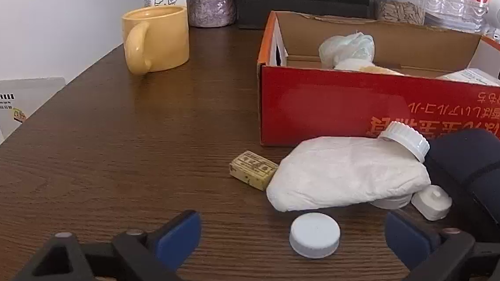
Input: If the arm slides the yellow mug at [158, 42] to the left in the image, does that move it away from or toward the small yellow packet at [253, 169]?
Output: away from
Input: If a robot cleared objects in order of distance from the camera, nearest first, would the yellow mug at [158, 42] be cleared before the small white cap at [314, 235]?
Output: no
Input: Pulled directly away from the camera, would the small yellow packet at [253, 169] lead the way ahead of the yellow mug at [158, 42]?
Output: no
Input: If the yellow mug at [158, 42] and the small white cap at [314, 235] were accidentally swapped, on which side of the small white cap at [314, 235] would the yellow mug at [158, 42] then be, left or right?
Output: right
